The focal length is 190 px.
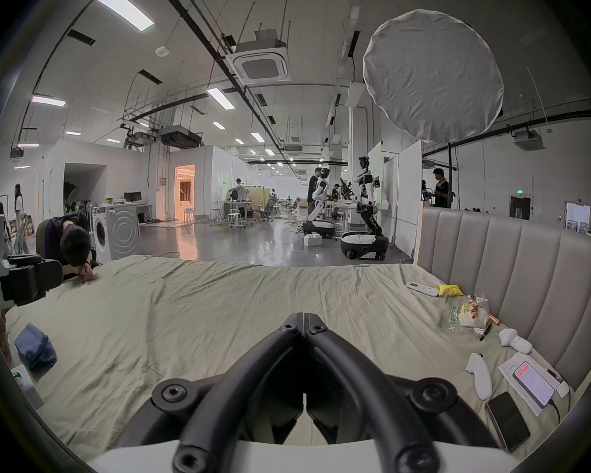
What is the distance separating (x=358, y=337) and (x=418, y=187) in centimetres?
252.0

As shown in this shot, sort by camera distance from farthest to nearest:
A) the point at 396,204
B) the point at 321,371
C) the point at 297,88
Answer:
the point at 297,88 → the point at 396,204 → the point at 321,371

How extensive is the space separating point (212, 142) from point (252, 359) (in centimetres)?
853.7

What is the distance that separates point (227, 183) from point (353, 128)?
5.308m

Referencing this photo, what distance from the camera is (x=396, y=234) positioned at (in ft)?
10.348

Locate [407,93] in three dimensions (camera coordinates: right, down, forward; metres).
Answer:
(0.626, -0.822, 0.741)

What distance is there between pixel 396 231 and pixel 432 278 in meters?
2.677

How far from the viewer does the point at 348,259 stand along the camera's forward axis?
2.699m

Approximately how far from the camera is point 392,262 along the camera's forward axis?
96.73 inches

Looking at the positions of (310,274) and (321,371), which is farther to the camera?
(310,274)

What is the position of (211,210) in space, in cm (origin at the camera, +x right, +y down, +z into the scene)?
(-316.0, -95.4, 665.3)

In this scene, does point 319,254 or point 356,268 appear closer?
point 356,268

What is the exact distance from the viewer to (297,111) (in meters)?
6.303

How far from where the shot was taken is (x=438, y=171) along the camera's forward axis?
3.045 m

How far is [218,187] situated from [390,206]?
243.97 inches

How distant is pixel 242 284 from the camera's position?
2.552ft

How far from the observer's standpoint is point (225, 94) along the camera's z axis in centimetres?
379.3

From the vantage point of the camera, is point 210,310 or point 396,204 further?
point 396,204

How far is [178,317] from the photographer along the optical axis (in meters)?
0.494

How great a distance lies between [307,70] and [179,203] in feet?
21.853

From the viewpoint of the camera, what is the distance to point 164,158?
6099 mm

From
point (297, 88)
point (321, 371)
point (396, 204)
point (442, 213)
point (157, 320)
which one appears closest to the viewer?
point (321, 371)

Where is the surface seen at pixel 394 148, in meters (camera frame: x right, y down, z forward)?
(3.515, -3.154, 5.699)
